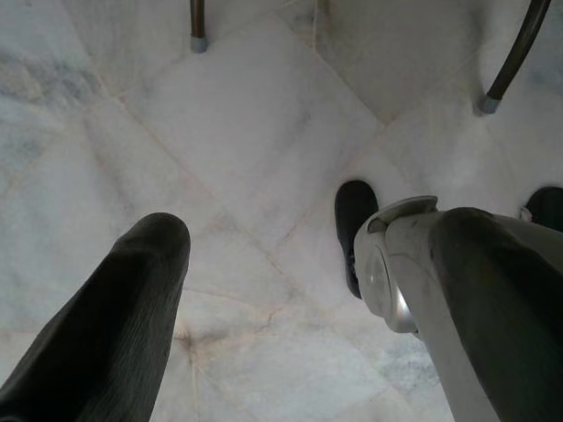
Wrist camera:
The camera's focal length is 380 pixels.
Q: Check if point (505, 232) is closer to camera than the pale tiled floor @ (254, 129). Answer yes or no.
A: Yes.
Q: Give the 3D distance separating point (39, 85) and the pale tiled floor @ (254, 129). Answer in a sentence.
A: In the real scene, point (39, 85) and the pale tiled floor @ (254, 129) are separated by 36.0 centimeters, point to point.
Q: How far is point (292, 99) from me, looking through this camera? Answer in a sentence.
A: Relative to the camera, point (292, 99) sits at a depth of 57.7 centimeters.
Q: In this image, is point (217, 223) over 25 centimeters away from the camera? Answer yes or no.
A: Yes.
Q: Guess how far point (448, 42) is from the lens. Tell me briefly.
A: The distance from the camera to point (448, 42) is 56.2 centimeters.
